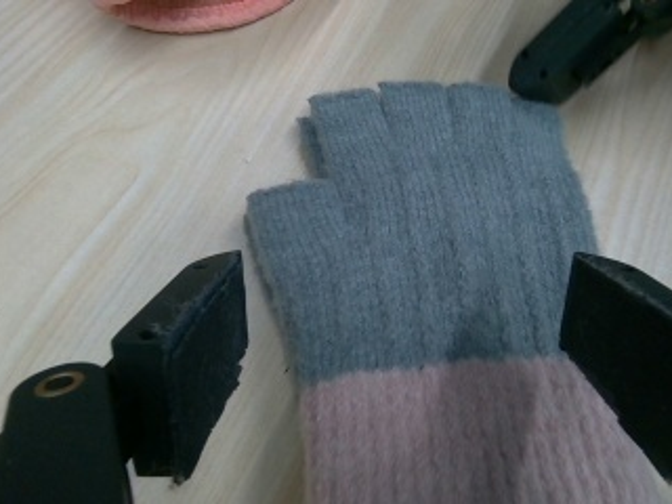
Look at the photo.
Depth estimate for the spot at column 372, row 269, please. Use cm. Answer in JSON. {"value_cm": 13.7}
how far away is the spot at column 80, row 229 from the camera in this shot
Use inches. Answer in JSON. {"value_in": 6.2}
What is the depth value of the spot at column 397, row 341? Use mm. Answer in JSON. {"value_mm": 130}
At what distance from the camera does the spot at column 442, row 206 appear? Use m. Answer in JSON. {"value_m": 0.146}
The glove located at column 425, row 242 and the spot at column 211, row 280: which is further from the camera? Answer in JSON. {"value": "glove located at column 425, row 242"}
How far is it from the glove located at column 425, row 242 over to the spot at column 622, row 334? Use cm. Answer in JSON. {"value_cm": 7.0}
